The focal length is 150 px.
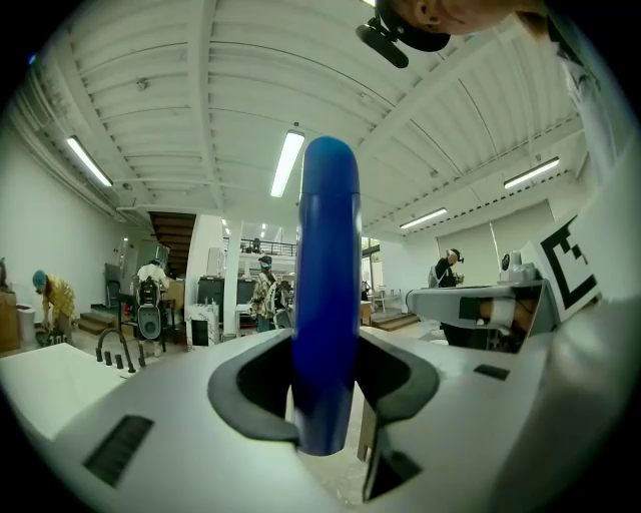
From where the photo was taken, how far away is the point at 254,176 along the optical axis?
2157 mm

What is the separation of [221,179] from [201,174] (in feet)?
1.12

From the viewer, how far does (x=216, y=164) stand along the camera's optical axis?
177.6 cm

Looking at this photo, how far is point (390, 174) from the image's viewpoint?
212.8 centimetres

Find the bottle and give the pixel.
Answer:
(326, 300)

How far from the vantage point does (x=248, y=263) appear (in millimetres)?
5346

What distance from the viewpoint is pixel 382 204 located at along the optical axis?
3.04 metres

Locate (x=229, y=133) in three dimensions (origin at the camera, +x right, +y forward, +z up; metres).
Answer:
(-1.062, 1.336, 1.451)

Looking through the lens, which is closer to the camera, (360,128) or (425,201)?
(360,128)

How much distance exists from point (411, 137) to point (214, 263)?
15.599ft

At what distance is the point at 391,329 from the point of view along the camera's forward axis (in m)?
3.31

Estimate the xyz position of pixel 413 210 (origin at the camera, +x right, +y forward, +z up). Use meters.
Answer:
(2.024, 2.942, 1.006)

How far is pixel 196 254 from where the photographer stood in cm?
268.4

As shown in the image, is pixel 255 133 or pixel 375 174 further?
pixel 375 174

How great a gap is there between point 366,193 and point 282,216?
1.84 meters

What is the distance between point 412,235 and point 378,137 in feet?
13.96

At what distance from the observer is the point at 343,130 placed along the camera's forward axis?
4.708ft
